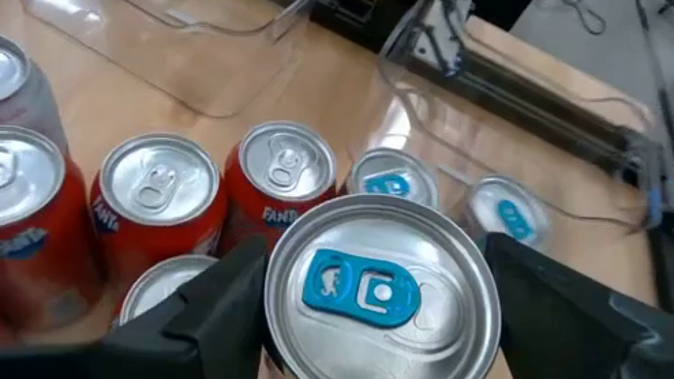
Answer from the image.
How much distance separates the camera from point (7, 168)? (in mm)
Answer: Its depth is about 199 mm.
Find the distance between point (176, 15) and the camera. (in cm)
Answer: About 48.2 cm.
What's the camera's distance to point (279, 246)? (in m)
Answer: It's 0.097 m away.
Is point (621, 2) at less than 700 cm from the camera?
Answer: Yes.
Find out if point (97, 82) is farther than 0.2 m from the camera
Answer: Yes.
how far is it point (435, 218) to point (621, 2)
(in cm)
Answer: Best guess: 396.2 cm.
